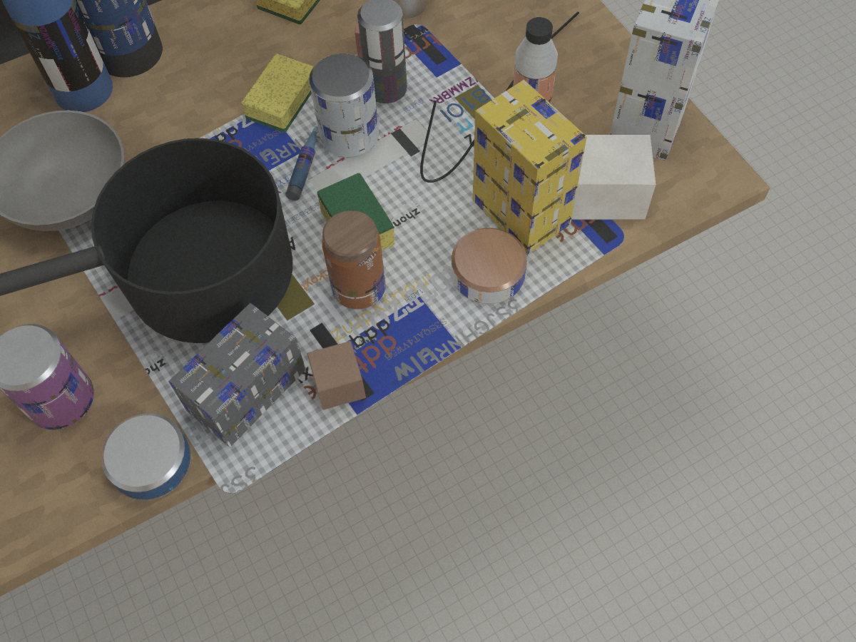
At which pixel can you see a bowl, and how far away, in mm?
[56, 169], 1198 mm

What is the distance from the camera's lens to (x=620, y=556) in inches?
61.54

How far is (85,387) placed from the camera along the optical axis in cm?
102.8

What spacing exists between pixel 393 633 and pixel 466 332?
649mm

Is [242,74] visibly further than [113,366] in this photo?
Yes

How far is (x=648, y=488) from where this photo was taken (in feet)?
5.30

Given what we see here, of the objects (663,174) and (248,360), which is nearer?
(248,360)

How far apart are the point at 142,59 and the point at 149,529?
2.527 feet

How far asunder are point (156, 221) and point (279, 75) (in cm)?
24.5

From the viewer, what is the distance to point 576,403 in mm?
1691

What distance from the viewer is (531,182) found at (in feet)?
3.32

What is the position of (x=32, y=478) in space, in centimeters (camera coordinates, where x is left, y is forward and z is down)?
(41.3, 101.4, 16.4)

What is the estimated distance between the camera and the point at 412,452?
1655mm

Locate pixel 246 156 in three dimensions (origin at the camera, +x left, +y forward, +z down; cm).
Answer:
(20.0, 107.0, -18.1)

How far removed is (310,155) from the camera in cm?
118.6

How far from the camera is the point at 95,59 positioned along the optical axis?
1208mm

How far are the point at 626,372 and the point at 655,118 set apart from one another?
67.4 centimetres

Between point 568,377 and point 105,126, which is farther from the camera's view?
point 568,377
